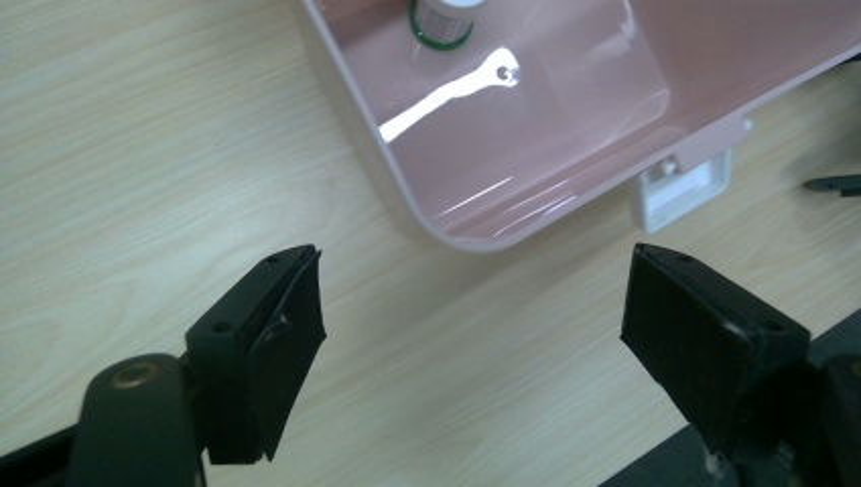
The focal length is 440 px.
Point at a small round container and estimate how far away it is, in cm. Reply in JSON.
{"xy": [437, 35], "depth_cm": 25.8}
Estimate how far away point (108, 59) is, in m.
0.241
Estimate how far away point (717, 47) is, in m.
0.253
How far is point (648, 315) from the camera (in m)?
0.092
